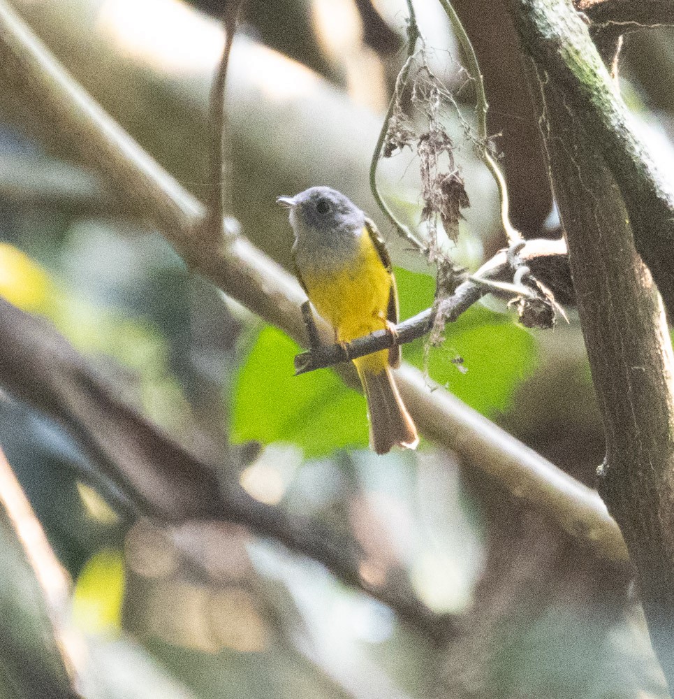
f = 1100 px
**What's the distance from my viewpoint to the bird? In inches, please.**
About 18.4 inches

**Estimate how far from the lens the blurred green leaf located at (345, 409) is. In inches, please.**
About 19.2 inches

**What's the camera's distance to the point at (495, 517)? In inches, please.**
About 19.3 inches

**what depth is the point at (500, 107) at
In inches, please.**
About 18.4 inches

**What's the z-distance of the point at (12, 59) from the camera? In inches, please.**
About 19.5 inches

